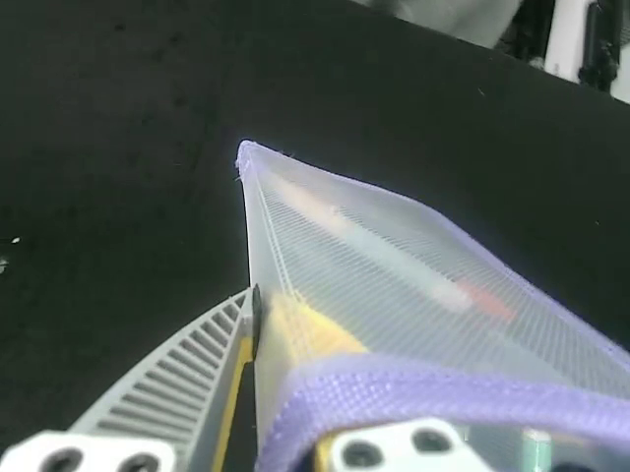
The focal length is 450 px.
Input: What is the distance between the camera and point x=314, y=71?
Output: roughly 13.8 inches
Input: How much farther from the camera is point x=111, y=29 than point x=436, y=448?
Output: roughly 10.3 inches
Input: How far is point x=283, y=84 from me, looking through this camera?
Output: roughly 13.6 inches
